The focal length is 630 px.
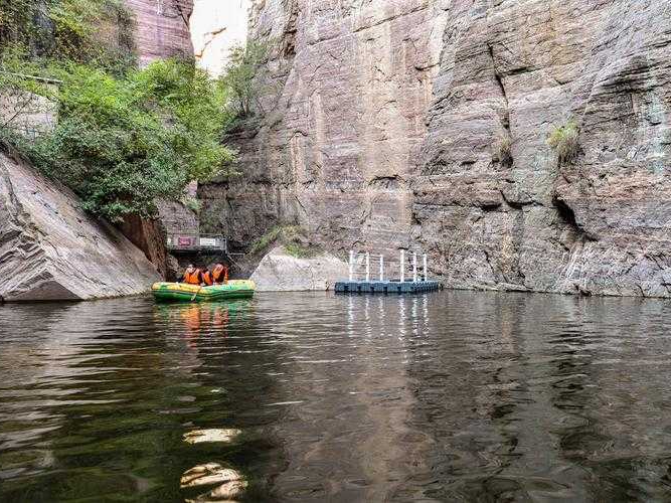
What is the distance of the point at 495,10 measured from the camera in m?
29.4

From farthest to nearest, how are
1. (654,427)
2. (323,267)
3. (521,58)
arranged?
(323,267), (521,58), (654,427)

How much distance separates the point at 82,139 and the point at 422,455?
23197 mm

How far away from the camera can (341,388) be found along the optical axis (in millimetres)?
5911

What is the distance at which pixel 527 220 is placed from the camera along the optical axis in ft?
88.9

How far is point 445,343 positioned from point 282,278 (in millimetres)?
22633

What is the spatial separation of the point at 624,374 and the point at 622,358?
119 centimetres

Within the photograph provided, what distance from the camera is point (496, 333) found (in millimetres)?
10493

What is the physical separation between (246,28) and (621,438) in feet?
173

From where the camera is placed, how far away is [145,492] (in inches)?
127

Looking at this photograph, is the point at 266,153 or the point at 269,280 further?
the point at 266,153

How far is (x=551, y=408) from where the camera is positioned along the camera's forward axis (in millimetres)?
4968

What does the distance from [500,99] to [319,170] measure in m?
12.8

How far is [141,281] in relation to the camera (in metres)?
24.6

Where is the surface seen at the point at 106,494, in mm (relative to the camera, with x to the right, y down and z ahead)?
(-1151, 1220, 3206)

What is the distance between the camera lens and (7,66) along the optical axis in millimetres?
22580

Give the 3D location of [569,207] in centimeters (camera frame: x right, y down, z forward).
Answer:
(929, -173, 2486)

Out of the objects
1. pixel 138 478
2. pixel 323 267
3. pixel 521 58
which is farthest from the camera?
pixel 323 267

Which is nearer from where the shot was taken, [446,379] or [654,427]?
[654,427]

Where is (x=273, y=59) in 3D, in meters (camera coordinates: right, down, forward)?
(-4.17, -12.84, 42.52)

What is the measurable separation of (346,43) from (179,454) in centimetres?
3607

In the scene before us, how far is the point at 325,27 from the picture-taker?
38619 mm

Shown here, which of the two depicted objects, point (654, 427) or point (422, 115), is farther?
point (422, 115)
